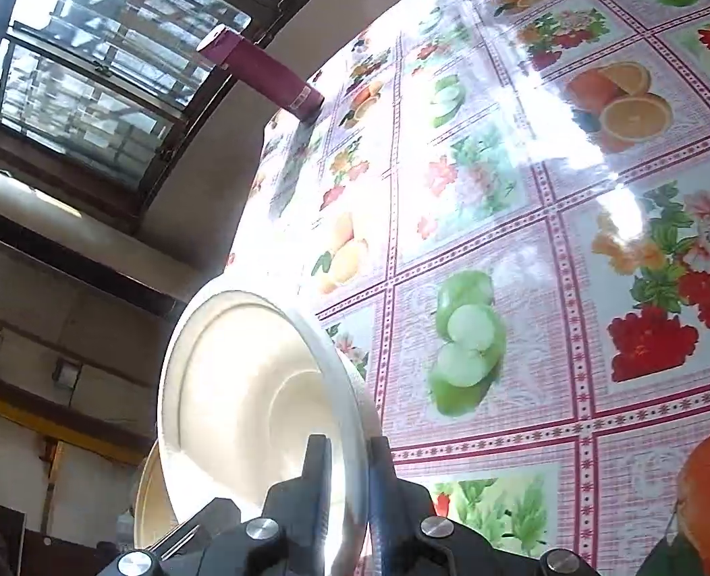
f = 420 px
(1) How far does the spot at pixel (109, 108) lie from the point of view of this shot? Answer in a sentence.
Solution: Measured from the camera, the spot at pixel (109, 108) is 154.2 centimetres away.
(2) How far does the spot at pixel (183, 464) lie from the point of view of this shot? Answer in a sentence.
Solution: The distance between the lens and the spot at pixel (183, 464) is 17.7 centimetres.
(3) Estimate the distance between the camera and the spot at pixel (548, 511). Answer in a sentence.
Solution: The spot at pixel (548, 511) sits 13.4 centimetres from the camera.
(4) Range to the spot at pixel (113, 538)? Answer in a sentence.
Solution: Looking through the camera, the spot at pixel (113, 538) is about 153.4 centimetres away.
(5) From this vantage point, how far off is the spot at pixel (236, 339)? Answer in a sentence.
Solution: Looking through the camera, the spot at pixel (236, 339) is about 17.8 centimetres away.
(6) Out of the spot at pixel (179, 307) and the spot at pixel (352, 455), which is closer in? Answer in a sentence.
Solution: Depth-wise, of the spot at pixel (179, 307) and the spot at pixel (352, 455), the nearer is the spot at pixel (352, 455).
(7) Straight-line distance, the spot at pixel (183, 464) to the spot at pixel (113, 538)? Answer in a sentence.
Solution: In the real scene, the spot at pixel (183, 464) and the spot at pixel (113, 538) are separated by 210.0 centimetres, point to point.
